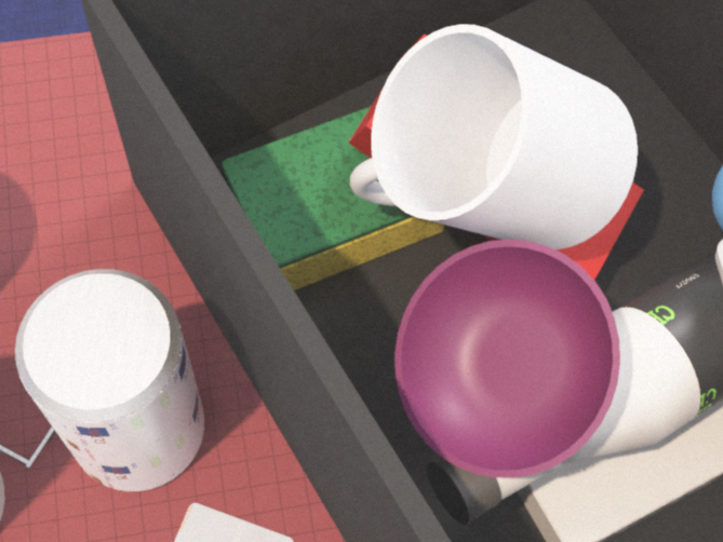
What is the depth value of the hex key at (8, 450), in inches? 21.4 in
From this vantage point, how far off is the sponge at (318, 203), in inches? 22.2 in
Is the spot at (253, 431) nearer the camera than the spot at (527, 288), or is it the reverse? the spot at (527, 288)
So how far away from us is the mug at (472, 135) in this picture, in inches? 20.5 in
